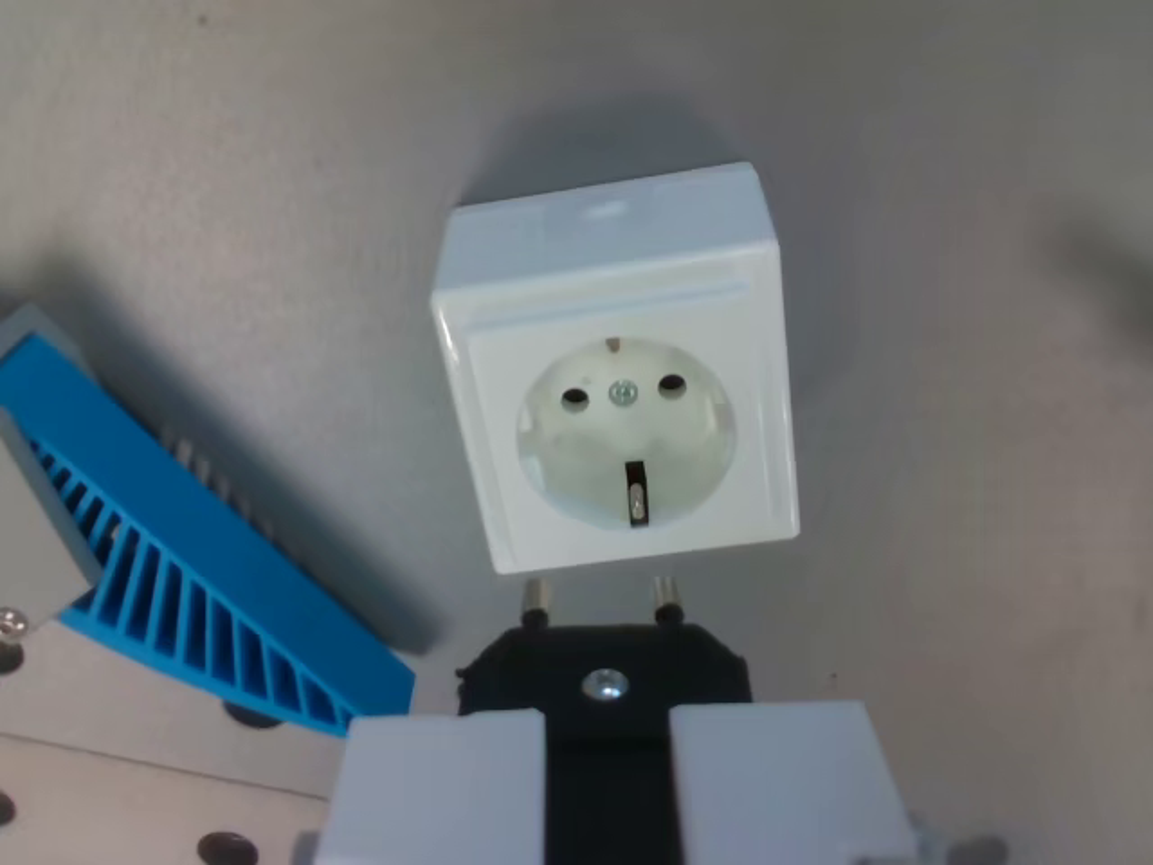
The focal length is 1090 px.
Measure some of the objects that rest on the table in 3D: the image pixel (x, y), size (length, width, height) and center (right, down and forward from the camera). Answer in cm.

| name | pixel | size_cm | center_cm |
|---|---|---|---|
| white power socket | [615, 355] | [6.0, 5.9, 5.1] | [0.9, -1.4, 21.8] |

